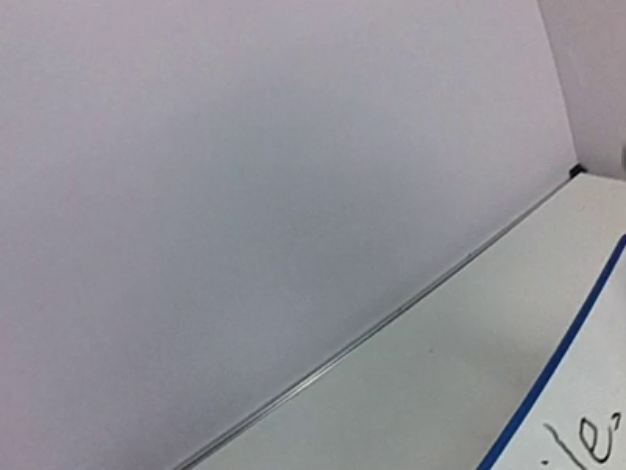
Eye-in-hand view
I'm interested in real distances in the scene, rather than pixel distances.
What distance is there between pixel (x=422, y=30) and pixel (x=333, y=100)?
About 0.175 m
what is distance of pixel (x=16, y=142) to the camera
About 0.522 m
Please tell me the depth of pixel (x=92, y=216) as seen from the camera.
About 0.578 m
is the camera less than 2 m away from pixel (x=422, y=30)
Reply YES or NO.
YES
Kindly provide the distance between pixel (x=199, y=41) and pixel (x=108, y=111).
About 0.131 m
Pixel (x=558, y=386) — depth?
About 0.289 m
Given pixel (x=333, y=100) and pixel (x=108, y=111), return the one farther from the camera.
Pixel (x=333, y=100)
